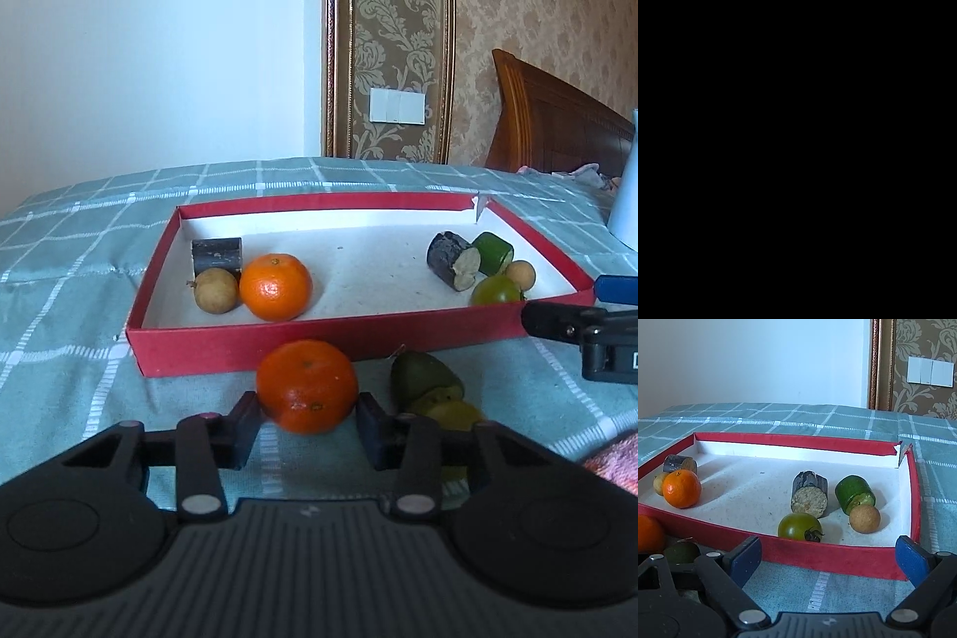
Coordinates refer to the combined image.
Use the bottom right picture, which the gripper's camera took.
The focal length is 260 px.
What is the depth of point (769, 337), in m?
0.770
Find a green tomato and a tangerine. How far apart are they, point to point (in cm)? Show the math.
Green tomato: pixel (799, 526), depth: about 18.7 cm
Tangerine: pixel (682, 488), depth: about 23.1 cm
Difference in the image plane: about 12.8 cm
Depth difference = 23.1 - 18.7 = 4.4 cm
Straight-line distance = sqrt(difference in the image plane^2 + depth difference^2) = sqrt(12.8^2 + 4.4^2) = 13.5 cm
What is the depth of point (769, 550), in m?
0.178
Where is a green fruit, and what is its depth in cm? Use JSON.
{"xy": [682, 552], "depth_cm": 16.2}
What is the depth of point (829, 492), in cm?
28.0
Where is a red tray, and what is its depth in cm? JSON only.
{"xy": [831, 559], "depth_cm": 17.1}
